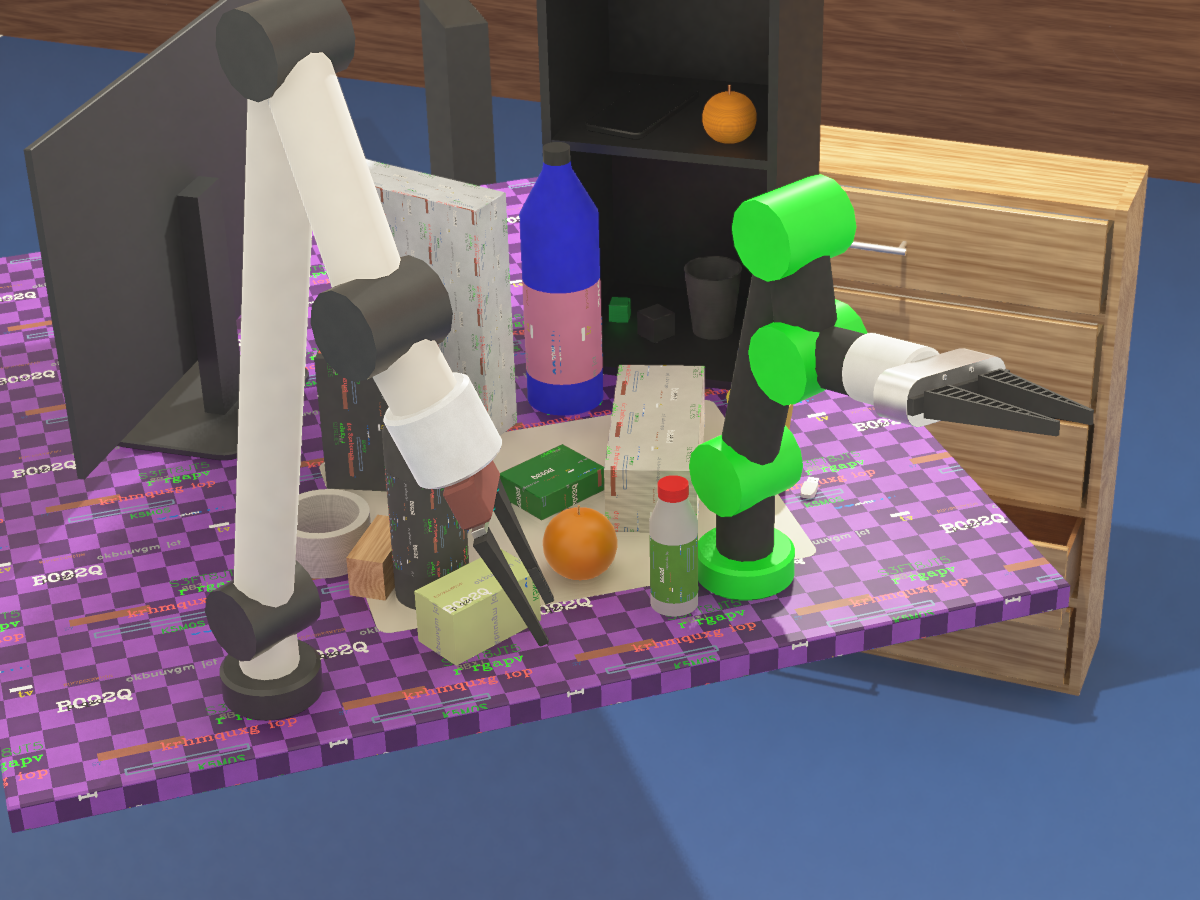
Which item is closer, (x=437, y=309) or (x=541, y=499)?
(x=437, y=309)

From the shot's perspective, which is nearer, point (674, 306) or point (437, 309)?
point (437, 309)

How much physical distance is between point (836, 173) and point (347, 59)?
1.710 meters

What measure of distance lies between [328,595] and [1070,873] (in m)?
1.460

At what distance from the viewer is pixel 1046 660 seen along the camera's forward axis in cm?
361.5

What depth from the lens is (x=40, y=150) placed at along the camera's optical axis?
216.4cm

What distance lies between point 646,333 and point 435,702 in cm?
73.7

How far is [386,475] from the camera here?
7.183 ft

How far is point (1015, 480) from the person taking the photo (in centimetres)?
347.7

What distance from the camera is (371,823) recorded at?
3.407 meters

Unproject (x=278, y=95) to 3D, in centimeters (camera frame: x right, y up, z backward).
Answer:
(-24.2, 26.7, -169.6)

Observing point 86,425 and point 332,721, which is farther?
point 86,425

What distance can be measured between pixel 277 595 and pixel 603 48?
929 millimetres

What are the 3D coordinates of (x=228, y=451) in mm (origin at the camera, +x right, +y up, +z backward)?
(-413, -2, -2506)

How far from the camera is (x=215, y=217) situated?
8.173 feet

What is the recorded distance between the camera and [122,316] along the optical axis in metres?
2.366

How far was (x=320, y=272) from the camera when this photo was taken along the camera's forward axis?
9.586ft
